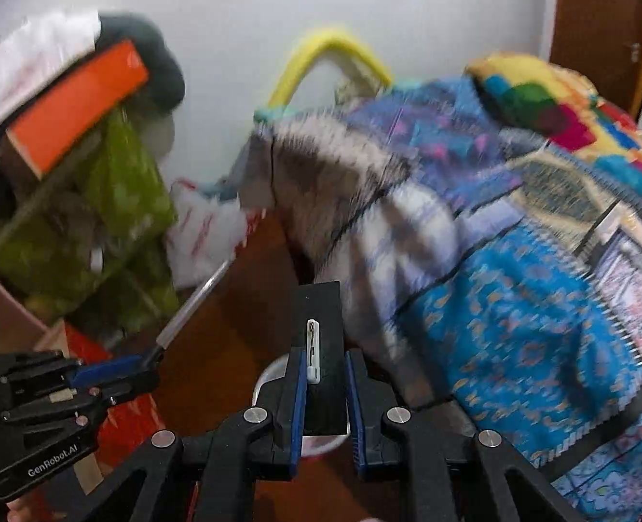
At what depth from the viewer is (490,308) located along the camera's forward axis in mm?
254

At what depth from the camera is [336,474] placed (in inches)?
20.27

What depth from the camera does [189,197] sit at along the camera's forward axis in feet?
2.487

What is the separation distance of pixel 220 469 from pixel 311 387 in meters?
0.062

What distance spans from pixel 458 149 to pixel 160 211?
537 millimetres

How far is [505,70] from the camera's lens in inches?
21.28

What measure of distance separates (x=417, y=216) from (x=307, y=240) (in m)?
0.183

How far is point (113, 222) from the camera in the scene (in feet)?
1.550

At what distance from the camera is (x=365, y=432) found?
6.9cm

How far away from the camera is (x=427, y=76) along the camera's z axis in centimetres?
127.6

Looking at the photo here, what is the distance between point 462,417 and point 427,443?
0.257 meters

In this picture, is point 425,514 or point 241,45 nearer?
point 425,514

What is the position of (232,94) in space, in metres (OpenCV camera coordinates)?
(-0.294, -0.567, 0.866)

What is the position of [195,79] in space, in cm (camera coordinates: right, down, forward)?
(-39.1, -58.2, 75.7)

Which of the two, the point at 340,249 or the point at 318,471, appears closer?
the point at 340,249

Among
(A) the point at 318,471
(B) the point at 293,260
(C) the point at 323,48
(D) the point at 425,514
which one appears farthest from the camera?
(C) the point at 323,48

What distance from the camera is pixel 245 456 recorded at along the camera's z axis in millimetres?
57

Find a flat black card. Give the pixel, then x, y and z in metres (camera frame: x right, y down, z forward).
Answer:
(322, 352), at (0.001, 0.038, 0.121)
